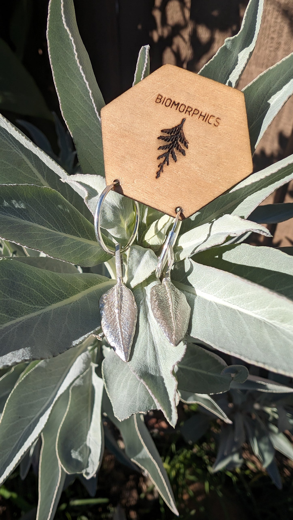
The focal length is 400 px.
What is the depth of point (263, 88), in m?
0.147
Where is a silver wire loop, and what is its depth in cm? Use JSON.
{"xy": [98, 221], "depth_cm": 13.5}
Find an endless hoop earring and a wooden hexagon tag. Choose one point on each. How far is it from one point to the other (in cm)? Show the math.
Endless hoop earring: at (118, 294), depth ≈ 14.5 cm
Wooden hexagon tag: at (176, 141), depth ≈ 13.5 cm
Difference in the image plane ≈ 5.6 cm
Depth difference = 14.5 - 13.5 = 1.0 cm
Total distance = √(difference in the image plane² + depth difference²) = √(5.6² + 1.0²) = 5.7 cm
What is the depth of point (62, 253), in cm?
14.9
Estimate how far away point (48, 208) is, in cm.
14.4
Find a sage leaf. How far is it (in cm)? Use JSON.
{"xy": [154, 355], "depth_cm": 14.6}
